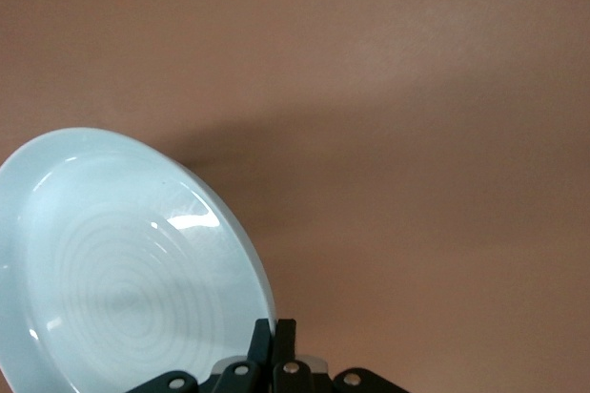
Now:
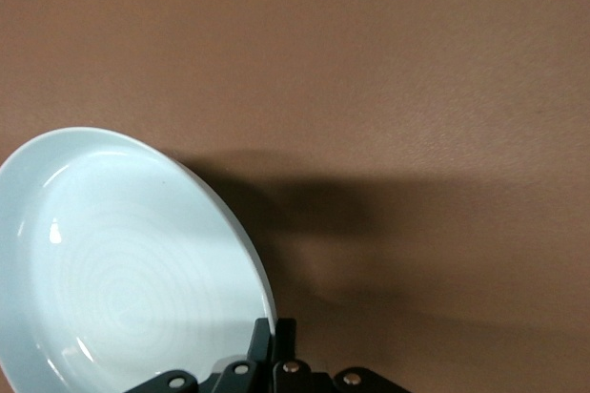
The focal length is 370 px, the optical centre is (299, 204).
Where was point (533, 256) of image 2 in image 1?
[561, 137]
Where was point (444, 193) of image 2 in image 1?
[519, 119]
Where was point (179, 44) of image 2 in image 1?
[369, 75]
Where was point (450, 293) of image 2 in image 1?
[527, 163]
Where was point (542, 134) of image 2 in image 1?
[559, 84]
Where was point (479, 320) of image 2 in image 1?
[542, 171]
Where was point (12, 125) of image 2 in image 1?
[262, 141]
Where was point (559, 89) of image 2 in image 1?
[564, 63]
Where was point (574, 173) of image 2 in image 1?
[574, 97]
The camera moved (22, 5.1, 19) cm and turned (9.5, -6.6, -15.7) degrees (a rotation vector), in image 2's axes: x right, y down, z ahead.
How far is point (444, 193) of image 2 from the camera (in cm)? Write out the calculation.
Same point in image 1: (519, 119)
Lens distortion: small
Without the rotation = (519, 119) rotated by (-9.5, 6.6, 15.7) degrees = (586, 249)
Disparity in x = 586 − 444 = 142 px
Pixels from centre = 586 − 299 = 287 px
Depth = (focal length × move right − pixels from centre × move ahead) ÷ disparity = (370 × 22 − 287 × 19) ÷ 142 = (8140 − 5453) ÷ 142 = 2687 ÷ 142 = 18.9 cm
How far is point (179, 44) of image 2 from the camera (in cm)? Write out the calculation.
Same point in image 1: (369, 75)
Lens distortion: small
Without the rotation = (369, 75) rotated by (-9.5, 6.6, 15.7) degrees = (435, 166)
Disparity in x = 435 − 179 = 256 px
Pixels from centre = 435 − 299 = 136 px
Depth = (focal length × move right − pixels from centre × move ahead) ÷ disparity = (370 × 22 − 136 × 19) ÷ 256 = (8140 − 2584) ÷ 256 = 5556 ÷ 256 = 21.7 cm
